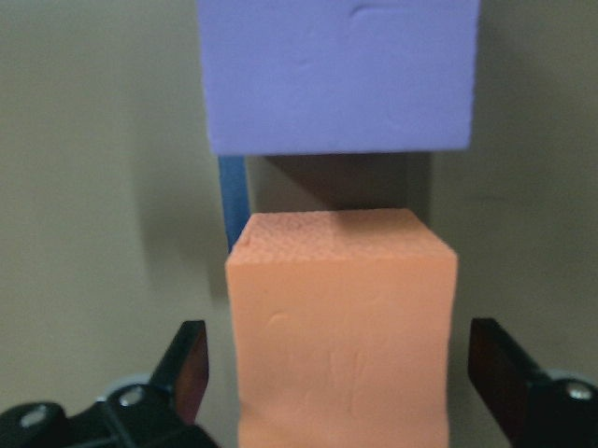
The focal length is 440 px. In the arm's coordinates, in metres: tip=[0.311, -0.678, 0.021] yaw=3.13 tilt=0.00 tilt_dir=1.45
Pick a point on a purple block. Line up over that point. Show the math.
Purple block: pixel (308, 77)
Spot straight below the gripper: (338, 328)
Gap right in the image ≈ -0.008 m
Gap up in the image ≈ 0.083 m
Image right, in the arm's axes = (cos(yaw), sin(yaw)) = (cos(3.13), sin(3.13)) = (-1.000, 0.012)
Image up, in the arm's axes = (-sin(yaw), cos(yaw)) = (-0.012, -1.000)
Move = gap right × image right + gap up × image up = -0.008 × (-1.000, 0.012) + 0.083 × (-0.012, -1.000) = (0.007, -0.083) m
Target = tip + move = (0.311, -0.678) + (0.007, -0.083) = (0.318, -0.761) m
Length of the move = √(0.007² + (-0.083)²) = 0.083 m
Lined up to begin with (within 0.02 m)? 0.083 ≥ 0.02, so no
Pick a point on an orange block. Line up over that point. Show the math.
Orange block: pixel (341, 294)
Spot straight below the gripper: (338, 328)
Gap right in the image ≈ 0.000 m
Gap up in the image ≈ 0.030 m
Image right, in the arm's axes = (cos(yaw), sin(yaw)) = (cos(3.13), sin(3.13)) = (-1.000, 0.012)
Image up, in the arm's axes = (-sin(yaw), cos(yaw)) = (-0.012, -1.000)
Move = gap right × image right + gap up × image up = 0.000 × (-1.000, 0.012) + 0.030 × (-0.012, -1.000) = (0.000, -0.030) m
Target = tip + move = (0.311, -0.678) + (0.000, -0.030) = (0.311, -0.708) m
Length of the move = √(0.000² + (-0.030)²) = 0.030 m
Lined up to begin with (within 0.02 m)? 0.030 ≥ 0.02, so no
